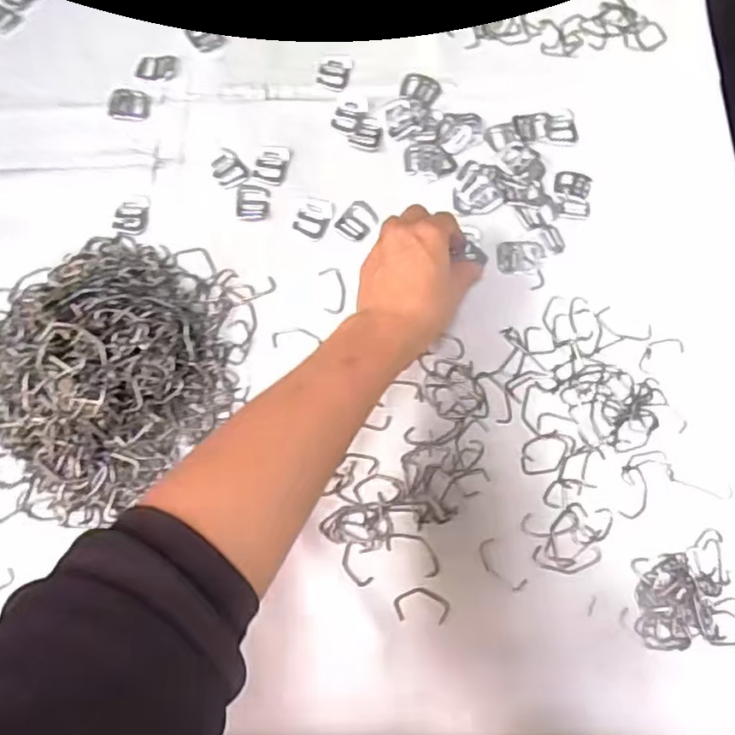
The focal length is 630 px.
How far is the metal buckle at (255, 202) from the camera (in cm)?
50.5
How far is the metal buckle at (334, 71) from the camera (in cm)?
54.2
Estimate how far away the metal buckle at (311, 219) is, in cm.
50.1
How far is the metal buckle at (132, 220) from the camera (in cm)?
50.3
